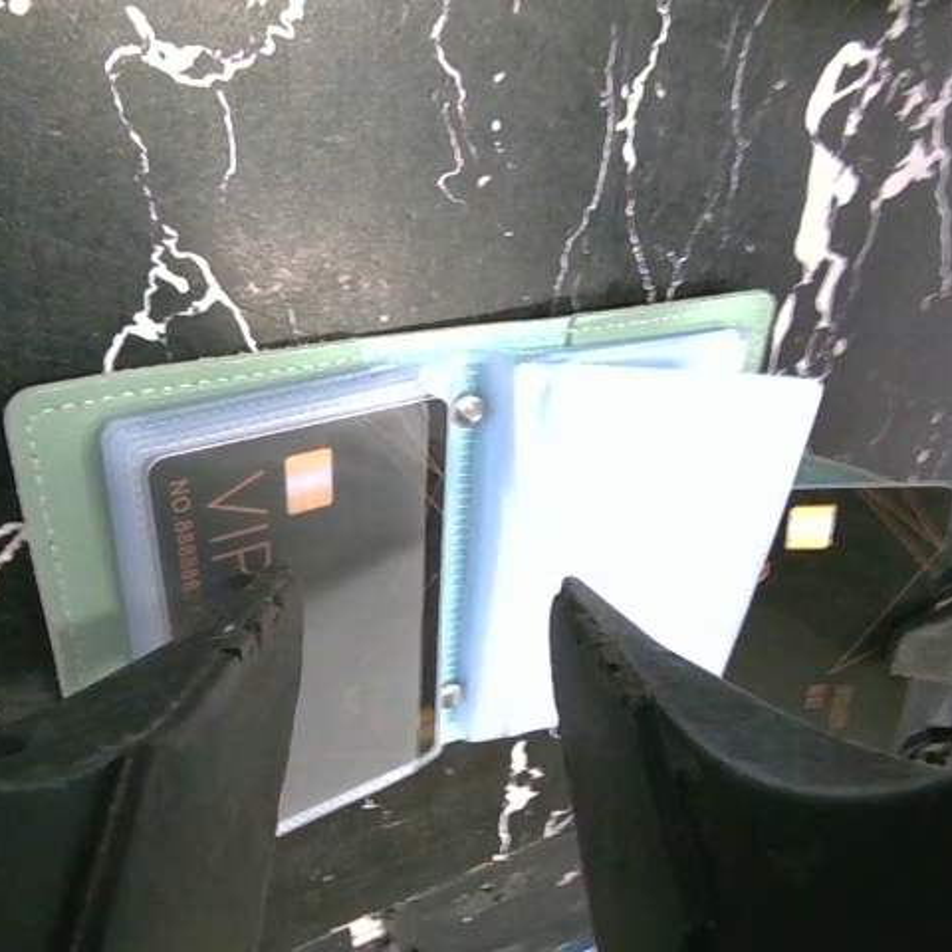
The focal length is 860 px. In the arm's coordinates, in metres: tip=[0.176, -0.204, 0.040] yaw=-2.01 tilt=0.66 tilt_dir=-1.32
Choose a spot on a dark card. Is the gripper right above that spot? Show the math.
Dark card: at (312, 496)
Going straight down, the gripper lands at: (388, 554)
Gap right in the picture ≈ -0.014 m
Gap up in the picture ≈ 0.016 m
Picture right, in the arm's axes = (cos(yaw), sin(yaw)) = (cos(-2.01), sin(-2.01)) = (-0.425, -0.905)
Picture up, in the arm's axes = (-sin(yaw), cos(yaw)) = (0.905, -0.425)
Move = gap right × picture right + gap up × picture up = -0.014 × (-0.425, -0.905) + 0.016 × (0.905, -0.425) = (0.020, 0.006) m
New position = tip + move = (0.176, -0.204) + (0.020, 0.006) = (0.196, -0.198) m
Distance to move = √(0.020² + 0.006²) = 0.021 m
Lined up (within 0.02 m)? 0.021 ≥ 0.02, so no
